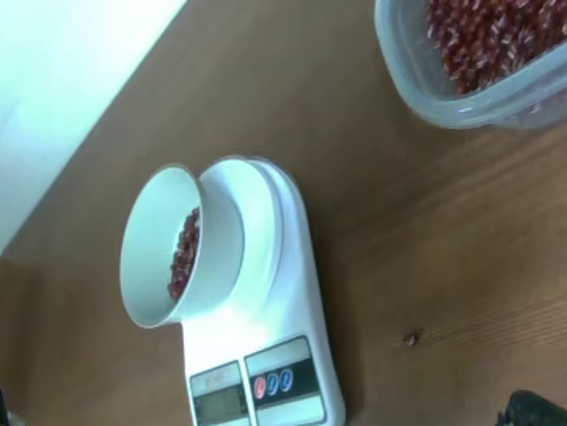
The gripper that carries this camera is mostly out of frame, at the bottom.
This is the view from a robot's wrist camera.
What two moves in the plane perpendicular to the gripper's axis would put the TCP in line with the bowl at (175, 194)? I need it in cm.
The gripper should go 7.1 centimeters left and 7.7 centimeters down.
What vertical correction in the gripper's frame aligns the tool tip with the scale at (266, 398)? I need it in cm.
Move 18.7 centimeters down.
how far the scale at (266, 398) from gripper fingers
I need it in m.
0.276 meters, roughly.
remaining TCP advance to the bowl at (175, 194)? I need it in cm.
31.5 centimeters or so.
